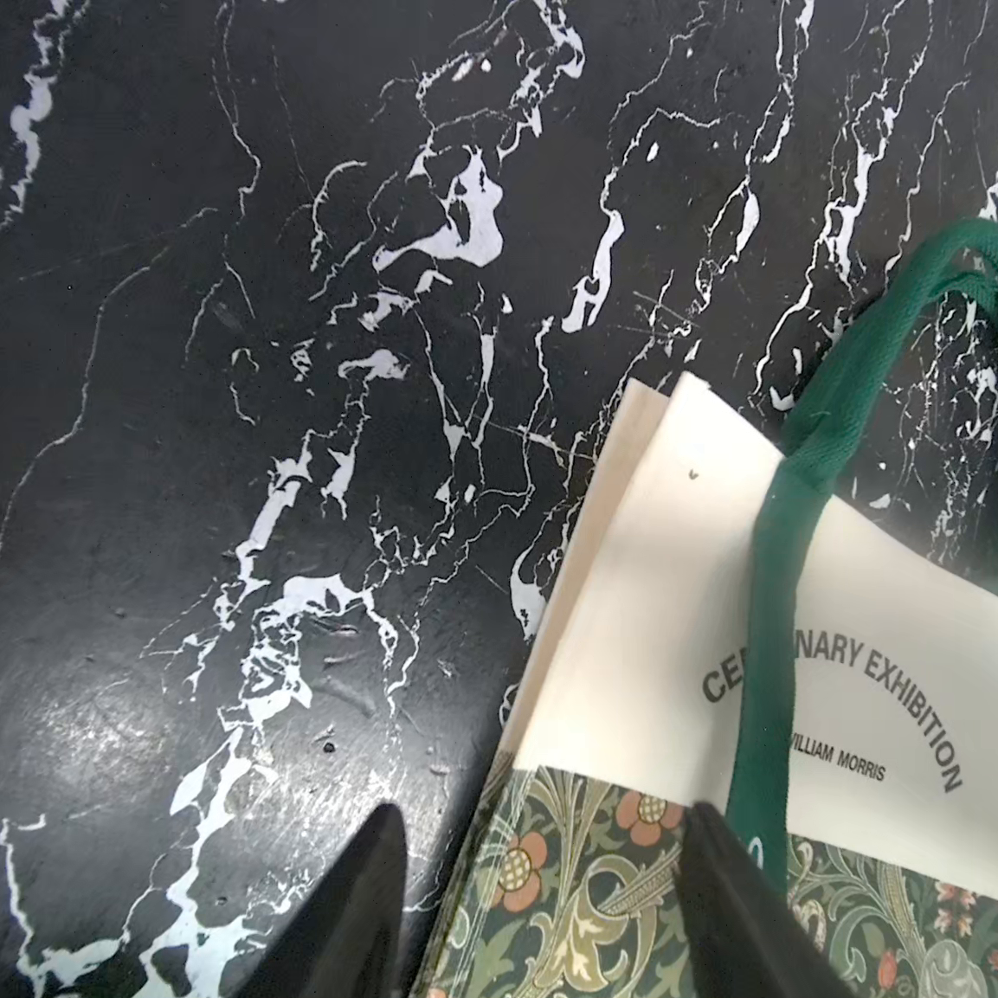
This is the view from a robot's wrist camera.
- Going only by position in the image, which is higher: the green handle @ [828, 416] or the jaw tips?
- In the image, the green handle @ [828, 416] appears higher than the jaw tips.
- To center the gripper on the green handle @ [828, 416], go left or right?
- I'd say right.
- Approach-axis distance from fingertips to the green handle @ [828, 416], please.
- The green handle @ [828, 416] is 174 millimeters ahead.
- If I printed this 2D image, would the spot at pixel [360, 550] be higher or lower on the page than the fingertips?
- In the 2D image, the spot at pixel [360, 550] appears higher than the fingertips.
